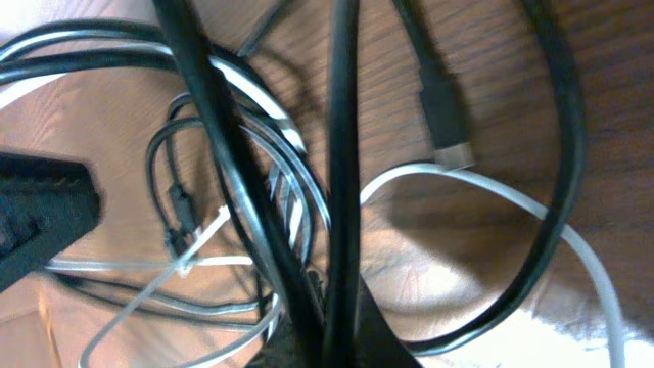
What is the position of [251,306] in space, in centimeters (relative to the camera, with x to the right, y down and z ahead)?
(-4.0, 6.9, 18.5)

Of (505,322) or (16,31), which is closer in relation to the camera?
(505,322)

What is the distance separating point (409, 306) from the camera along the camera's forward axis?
0.12 m

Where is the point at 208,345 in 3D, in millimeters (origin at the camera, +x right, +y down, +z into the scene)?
(-79, 112, 227)

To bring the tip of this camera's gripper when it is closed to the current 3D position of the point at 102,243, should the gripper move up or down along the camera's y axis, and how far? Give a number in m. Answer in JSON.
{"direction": "down", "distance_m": 0.031}

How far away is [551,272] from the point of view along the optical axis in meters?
0.09

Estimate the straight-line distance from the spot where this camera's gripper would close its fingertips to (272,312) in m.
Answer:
0.09

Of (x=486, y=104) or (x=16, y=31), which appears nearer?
(x=486, y=104)

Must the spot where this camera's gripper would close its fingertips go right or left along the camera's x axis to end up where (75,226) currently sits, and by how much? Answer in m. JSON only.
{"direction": "left", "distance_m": 0.083}

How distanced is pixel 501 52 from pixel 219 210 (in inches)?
6.11

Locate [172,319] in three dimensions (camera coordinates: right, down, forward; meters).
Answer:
(-0.120, 0.108, 0.261)

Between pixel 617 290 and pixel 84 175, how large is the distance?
0.563ft

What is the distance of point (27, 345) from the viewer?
695 millimetres

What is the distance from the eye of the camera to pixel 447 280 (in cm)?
10.7

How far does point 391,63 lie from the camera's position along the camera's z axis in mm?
107

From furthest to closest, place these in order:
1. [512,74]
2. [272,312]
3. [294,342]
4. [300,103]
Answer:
[272,312] > [300,103] > [512,74] > [294,342]

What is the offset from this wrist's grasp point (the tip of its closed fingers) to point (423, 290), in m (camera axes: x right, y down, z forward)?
(0.034, 0.002, 0.018)

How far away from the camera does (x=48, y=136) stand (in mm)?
435

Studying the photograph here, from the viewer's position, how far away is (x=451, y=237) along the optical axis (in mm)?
104

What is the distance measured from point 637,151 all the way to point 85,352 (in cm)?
68.0

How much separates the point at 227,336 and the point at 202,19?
18.5cm

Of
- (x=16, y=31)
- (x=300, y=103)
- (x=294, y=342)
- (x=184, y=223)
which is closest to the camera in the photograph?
(x=294, y=342)

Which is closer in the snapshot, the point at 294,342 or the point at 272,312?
the point at 294,342

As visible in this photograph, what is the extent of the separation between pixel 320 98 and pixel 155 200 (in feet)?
0.51

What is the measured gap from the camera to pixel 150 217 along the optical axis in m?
0.26

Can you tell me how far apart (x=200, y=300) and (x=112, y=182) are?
15.5cm

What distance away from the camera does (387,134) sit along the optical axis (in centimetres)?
11.2
